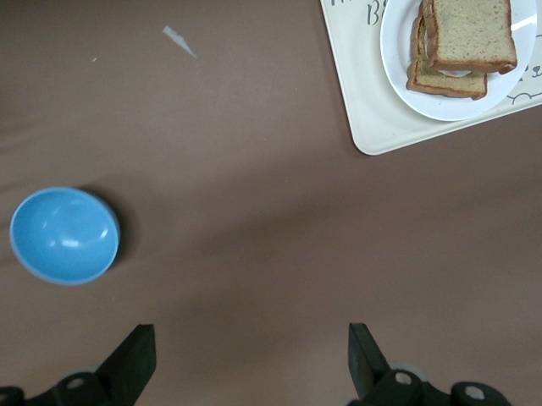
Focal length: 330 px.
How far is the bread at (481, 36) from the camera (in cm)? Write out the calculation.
Physical size ≈ 10.3 cm
Opposite edges: (428, 36), (511, 36)
Size in pixels = 511 - 428 = 83 px
Depth = focal length × physical size / size in pixels = 330 × 10.3 / 83 = 41.0 cm
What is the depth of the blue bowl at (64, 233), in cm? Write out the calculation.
Physical size ≈ 13.5 cm
Opposite edges: (65, 188), (65, 284)
Size in pixels = 284 - 188 = 96 px
Depth = focal length × physical size / size in pixels = 330 × 13.5 / 96 = 46.4 cm
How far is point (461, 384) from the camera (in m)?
0.10
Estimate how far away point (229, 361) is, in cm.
55.3
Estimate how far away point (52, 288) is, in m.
0.50
